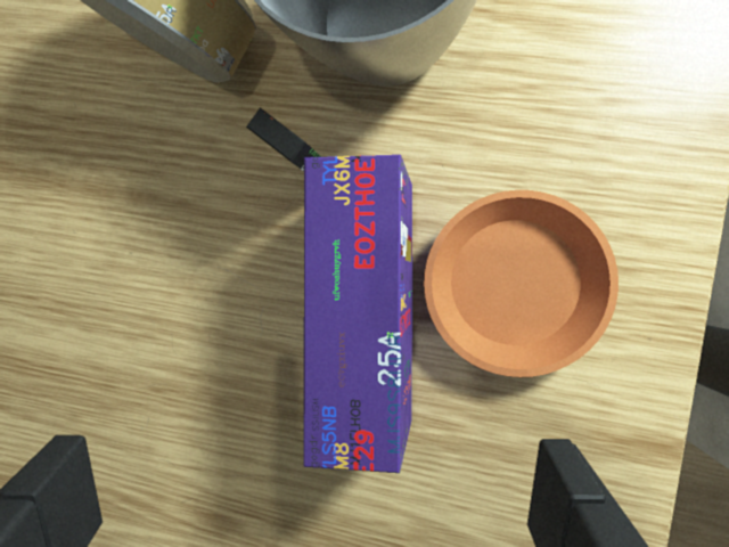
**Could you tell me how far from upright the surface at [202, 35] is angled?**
Around 23 deg

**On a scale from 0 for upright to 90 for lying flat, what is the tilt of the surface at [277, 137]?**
Around 90 deg

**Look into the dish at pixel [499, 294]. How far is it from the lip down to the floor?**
Around 1.3 cm

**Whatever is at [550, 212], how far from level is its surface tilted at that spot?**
Around 56 deg

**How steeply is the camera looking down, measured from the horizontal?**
Around 81 deg

